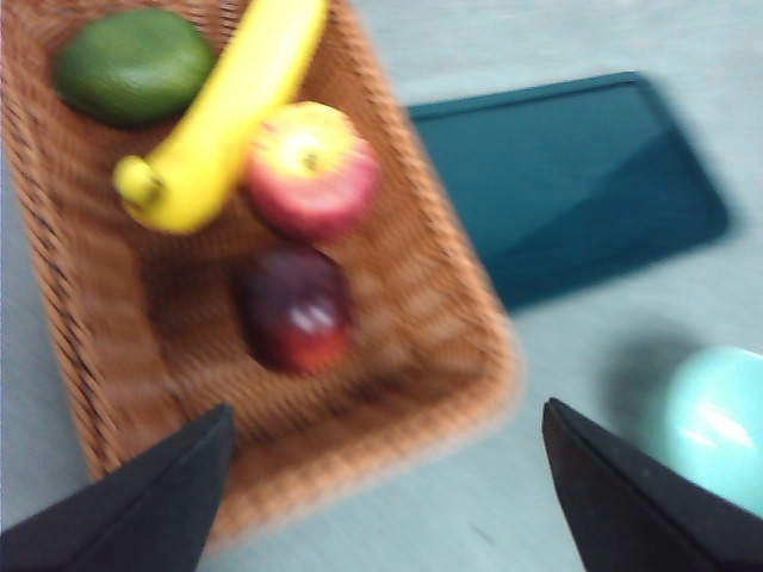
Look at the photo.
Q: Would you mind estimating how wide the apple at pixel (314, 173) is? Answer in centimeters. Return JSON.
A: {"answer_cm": 6.7}
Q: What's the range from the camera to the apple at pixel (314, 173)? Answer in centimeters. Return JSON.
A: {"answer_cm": 27.2}
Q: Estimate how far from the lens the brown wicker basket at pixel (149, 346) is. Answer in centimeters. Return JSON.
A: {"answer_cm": 27.8}
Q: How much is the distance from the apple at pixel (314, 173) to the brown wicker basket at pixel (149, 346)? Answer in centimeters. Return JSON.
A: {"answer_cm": 12.2}
